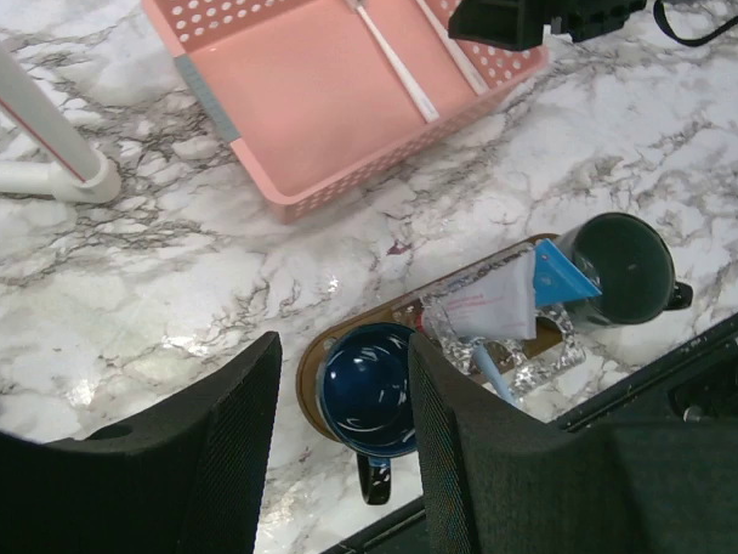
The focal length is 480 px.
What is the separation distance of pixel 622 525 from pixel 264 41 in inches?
20.26

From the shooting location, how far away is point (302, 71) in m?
0.469

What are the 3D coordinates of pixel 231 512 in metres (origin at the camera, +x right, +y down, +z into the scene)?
(-0.027, 0.047, 0.093)

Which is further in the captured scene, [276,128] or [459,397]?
[276,128]

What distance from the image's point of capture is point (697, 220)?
537 millimetres

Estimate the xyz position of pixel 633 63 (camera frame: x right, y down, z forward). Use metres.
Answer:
(0.314, -0.254, 0.566)

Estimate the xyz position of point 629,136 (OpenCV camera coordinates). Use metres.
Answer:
(0.297, -0.160, 0.541)

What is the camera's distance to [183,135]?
0.434 meters

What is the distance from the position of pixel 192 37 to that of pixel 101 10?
9.5cm

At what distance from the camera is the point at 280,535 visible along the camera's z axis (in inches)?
15.04

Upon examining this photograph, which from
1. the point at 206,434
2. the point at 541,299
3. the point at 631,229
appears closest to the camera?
the point at 206,434

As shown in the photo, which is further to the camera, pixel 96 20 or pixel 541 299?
pixel 96 20

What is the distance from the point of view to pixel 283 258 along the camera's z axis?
0.430m

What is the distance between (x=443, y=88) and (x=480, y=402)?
46.8cm

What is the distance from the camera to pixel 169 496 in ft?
0.211

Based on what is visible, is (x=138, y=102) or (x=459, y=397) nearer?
(x=459, y=397)

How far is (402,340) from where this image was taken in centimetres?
34.1

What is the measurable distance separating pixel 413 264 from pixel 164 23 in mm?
285

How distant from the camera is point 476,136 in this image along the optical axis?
498mm

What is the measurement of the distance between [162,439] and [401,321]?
34.5 cm

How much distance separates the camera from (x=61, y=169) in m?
0.366

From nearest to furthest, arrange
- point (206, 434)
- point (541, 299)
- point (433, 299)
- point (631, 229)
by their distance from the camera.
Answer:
point (206, 434) → point (541, 299) → point (433, 299) → point (631, 229)

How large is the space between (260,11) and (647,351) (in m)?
0.514
